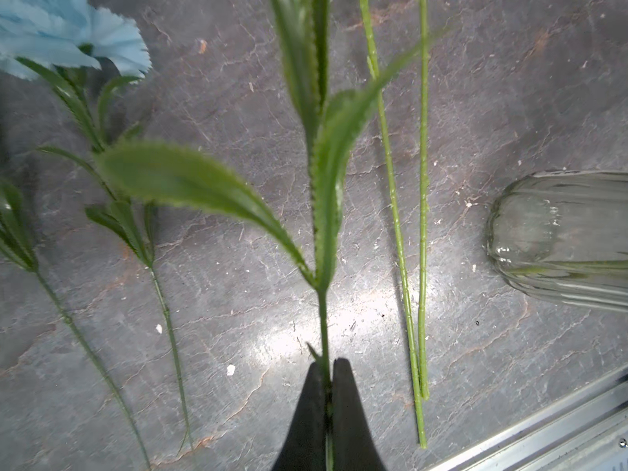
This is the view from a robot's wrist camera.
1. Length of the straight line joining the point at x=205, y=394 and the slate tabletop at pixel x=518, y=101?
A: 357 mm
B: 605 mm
A
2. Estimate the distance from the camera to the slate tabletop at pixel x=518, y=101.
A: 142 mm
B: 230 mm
B
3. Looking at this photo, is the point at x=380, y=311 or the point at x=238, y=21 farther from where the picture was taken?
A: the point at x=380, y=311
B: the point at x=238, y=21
A
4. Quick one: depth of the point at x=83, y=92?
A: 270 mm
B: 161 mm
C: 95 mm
B
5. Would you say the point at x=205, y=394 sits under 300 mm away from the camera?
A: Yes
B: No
A
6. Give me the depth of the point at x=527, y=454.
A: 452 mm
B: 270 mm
B
